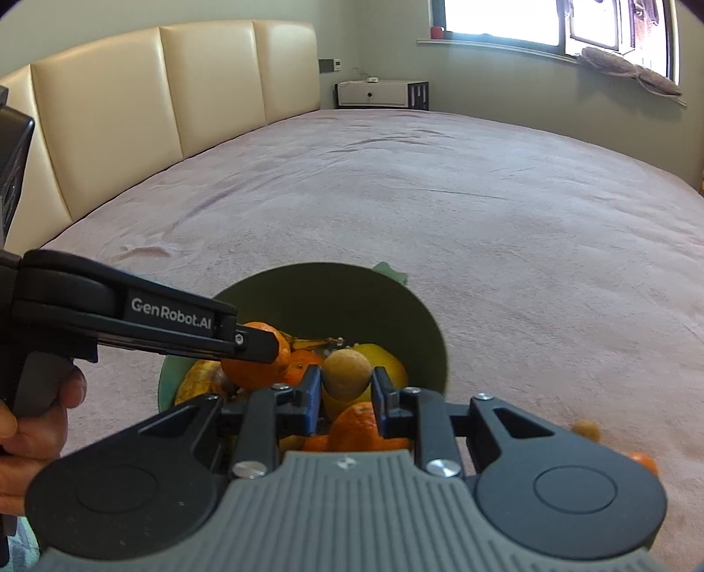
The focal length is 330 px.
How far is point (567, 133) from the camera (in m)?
1.50
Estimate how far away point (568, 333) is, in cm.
27.5
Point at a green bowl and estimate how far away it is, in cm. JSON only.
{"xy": [311, 300], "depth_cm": 28.1}
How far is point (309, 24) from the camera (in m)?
1.24
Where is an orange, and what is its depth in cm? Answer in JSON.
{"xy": [253, 376], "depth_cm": 19.0}
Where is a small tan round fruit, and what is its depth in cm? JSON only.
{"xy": [346, 368], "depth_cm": 13.1}
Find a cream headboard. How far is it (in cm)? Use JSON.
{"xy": [121, 108], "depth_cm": 68.5}
